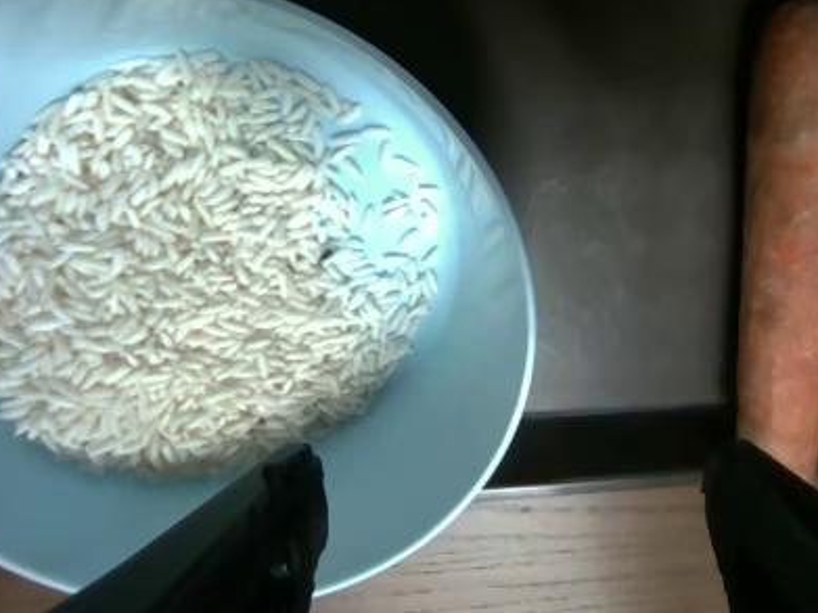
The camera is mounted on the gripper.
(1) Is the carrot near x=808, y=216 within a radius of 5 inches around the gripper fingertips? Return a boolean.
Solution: True
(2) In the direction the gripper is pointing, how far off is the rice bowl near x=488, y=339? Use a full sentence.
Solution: The axial distance from the jaws to the rice bowl near x=488, y=339 is 1.8 inches.
